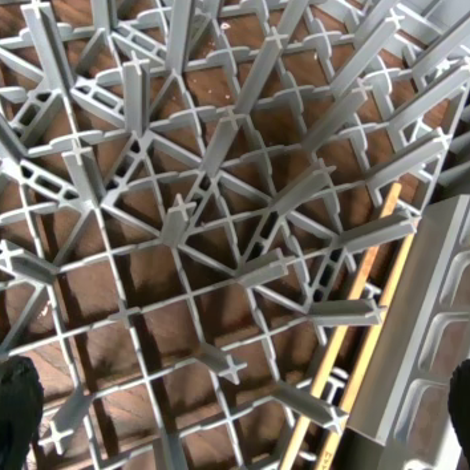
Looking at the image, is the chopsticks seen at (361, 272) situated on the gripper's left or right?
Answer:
Right
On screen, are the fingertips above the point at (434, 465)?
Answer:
Yes
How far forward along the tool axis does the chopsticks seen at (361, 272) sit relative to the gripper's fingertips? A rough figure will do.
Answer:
About 18 centimeters
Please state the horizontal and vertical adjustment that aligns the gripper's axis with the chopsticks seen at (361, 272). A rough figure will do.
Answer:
Right 8 centimeters, then down 8 centimeters
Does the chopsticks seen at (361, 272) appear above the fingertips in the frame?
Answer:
Yes
